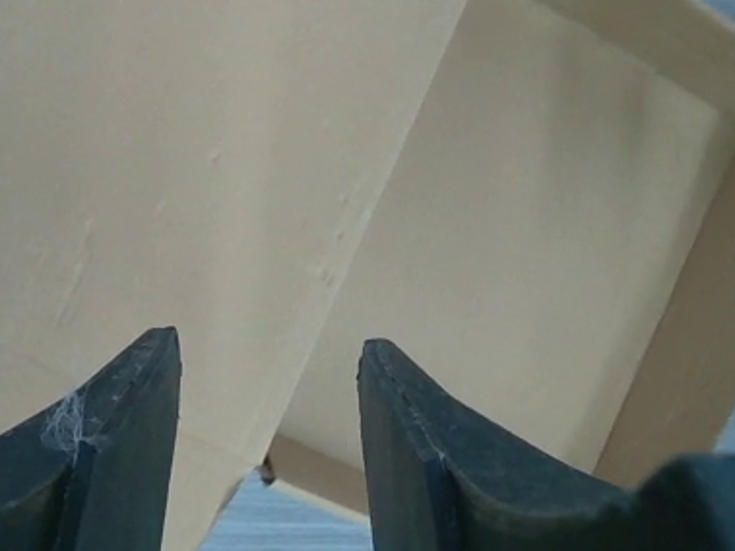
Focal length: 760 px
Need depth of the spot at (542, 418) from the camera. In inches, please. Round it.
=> I'd say 16 in.
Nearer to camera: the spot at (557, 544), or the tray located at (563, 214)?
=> It looks like the spot at (557, 544) is nearer.
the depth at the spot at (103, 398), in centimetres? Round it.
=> Estimated at 10 cm.
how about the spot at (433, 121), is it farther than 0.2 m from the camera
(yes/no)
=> yes
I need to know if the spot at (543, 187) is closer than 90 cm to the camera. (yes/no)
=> yes
